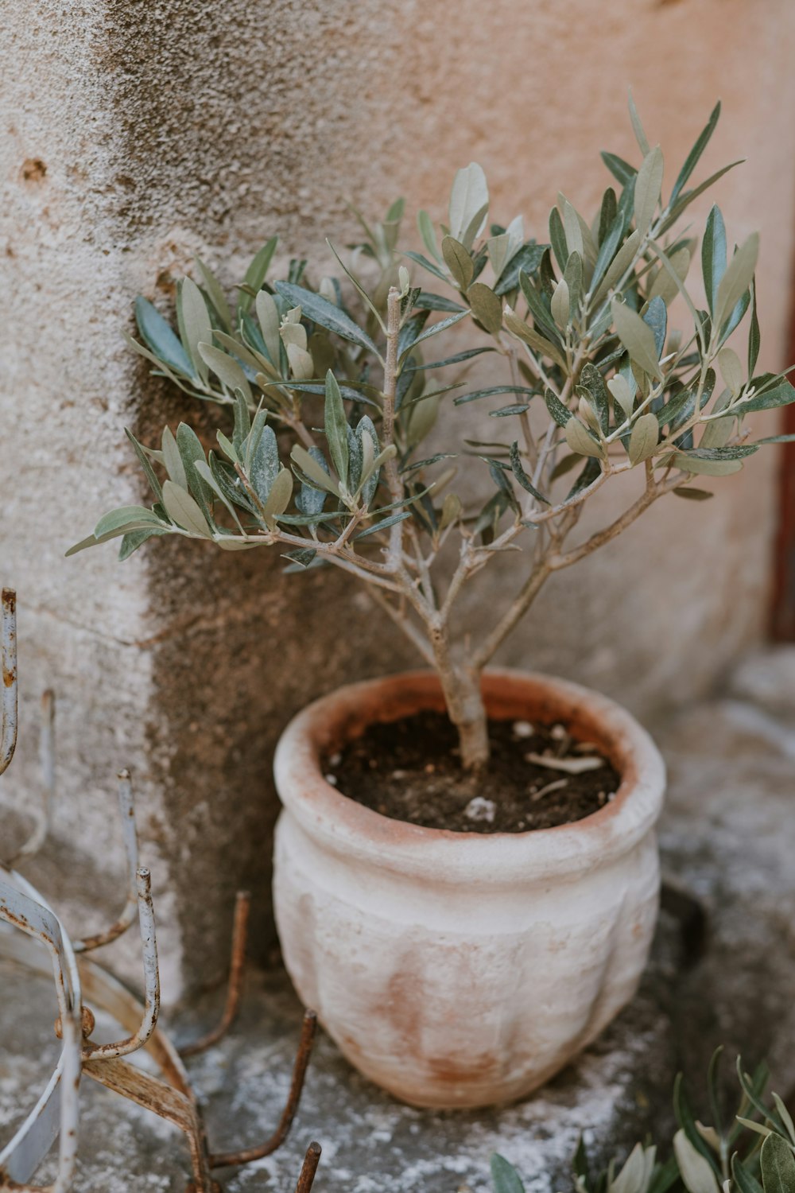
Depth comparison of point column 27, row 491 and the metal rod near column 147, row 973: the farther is point column 27, row 491.
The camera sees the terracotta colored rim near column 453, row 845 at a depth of 83.7 centimetres.
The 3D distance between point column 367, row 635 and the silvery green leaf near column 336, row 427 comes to 32.0 centimetres.
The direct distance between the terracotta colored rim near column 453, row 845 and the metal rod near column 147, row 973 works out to 17.3 centimetres.
